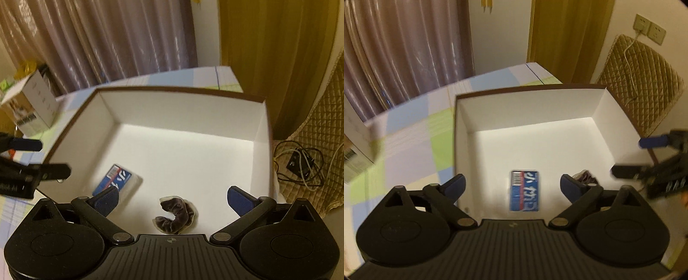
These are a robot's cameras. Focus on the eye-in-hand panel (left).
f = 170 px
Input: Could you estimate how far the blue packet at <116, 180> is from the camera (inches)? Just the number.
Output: 11.5
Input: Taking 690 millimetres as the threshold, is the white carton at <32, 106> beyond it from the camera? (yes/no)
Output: No
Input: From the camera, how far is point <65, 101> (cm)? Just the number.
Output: 57.0
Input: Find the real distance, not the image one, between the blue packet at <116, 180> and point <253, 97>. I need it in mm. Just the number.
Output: 273
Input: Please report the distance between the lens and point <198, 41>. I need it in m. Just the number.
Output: 1.068
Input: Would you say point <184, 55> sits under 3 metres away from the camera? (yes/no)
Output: Yes
